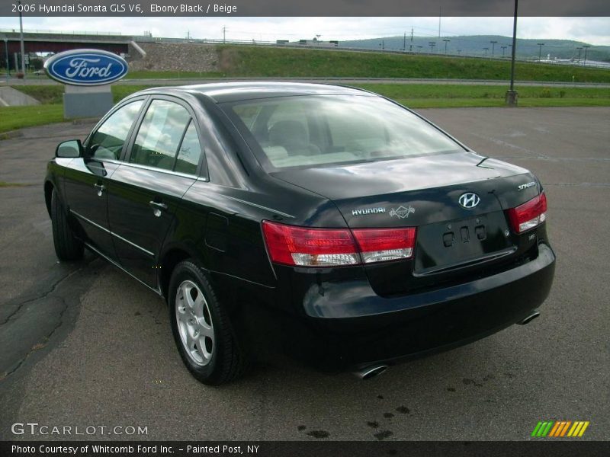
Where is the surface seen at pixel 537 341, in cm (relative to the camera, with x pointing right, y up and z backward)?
(149, -73, -406)

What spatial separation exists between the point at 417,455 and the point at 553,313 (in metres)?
2.14

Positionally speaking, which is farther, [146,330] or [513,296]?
[146,330]

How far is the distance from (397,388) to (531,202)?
1.25m

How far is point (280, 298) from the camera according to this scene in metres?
2.89

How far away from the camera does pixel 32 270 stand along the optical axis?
5707mm

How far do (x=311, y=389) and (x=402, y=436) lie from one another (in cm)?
65

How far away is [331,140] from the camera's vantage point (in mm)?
3777

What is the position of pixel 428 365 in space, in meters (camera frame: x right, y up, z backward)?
(0.73, -0.82, -3.77)

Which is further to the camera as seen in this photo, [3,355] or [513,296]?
[3,355]

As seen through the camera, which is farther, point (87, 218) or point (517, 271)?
point (87, 218)

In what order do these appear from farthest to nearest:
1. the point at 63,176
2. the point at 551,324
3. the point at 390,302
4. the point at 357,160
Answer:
the point at 63,176
the point at 551,324
the point at 357,160
the point at 390,302

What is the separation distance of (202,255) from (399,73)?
262 ft

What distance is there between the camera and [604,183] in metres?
9.88

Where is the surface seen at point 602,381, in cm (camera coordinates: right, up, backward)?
(167, -86, -353)

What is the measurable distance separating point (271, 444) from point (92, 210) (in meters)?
2.70

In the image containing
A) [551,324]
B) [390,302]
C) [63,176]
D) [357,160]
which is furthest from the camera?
[63,176]

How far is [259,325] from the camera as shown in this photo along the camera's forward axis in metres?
3.04

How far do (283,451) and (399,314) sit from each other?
828 mm

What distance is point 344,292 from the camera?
9.25 feet

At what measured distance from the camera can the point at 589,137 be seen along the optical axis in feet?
53.8

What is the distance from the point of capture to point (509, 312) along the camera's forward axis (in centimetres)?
325

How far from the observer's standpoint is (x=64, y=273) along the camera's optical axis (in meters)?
5.64
